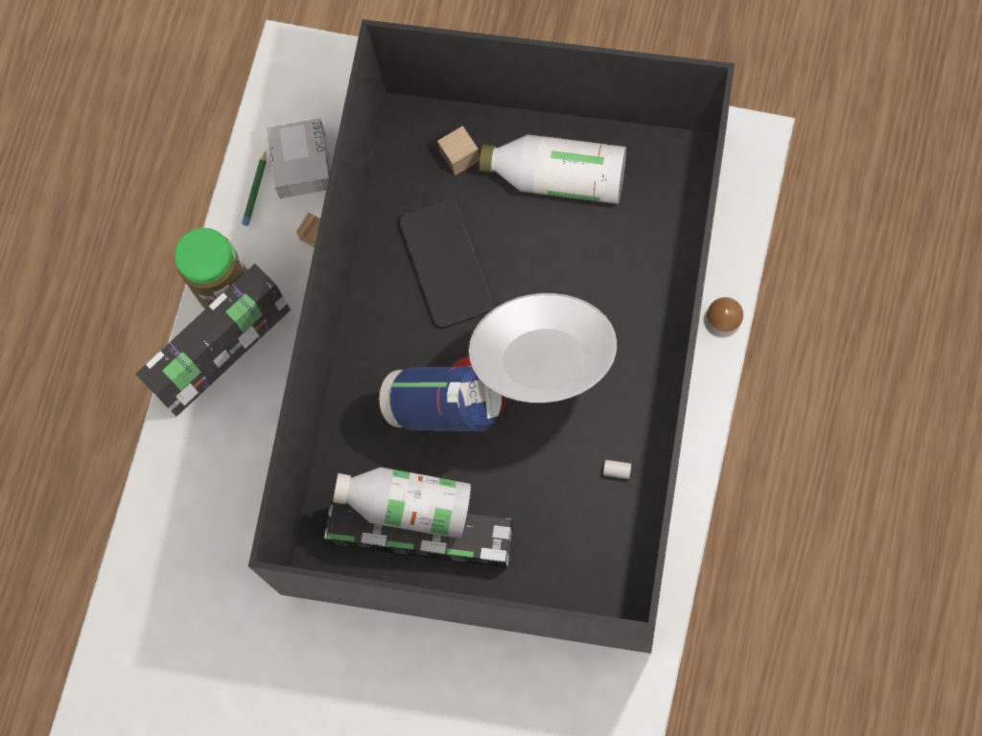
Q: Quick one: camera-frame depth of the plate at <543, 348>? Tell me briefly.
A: Roughly 1.84 m.
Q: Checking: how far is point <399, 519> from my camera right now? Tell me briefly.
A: Maybe 1.81 m.
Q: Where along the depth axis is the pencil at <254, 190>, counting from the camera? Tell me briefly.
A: Somewhere near 2.03 m.
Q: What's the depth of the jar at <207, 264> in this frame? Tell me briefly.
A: Looks like 1.89 m.
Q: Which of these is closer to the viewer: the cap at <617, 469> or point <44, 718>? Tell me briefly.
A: The cap at <617, 469> is closest.
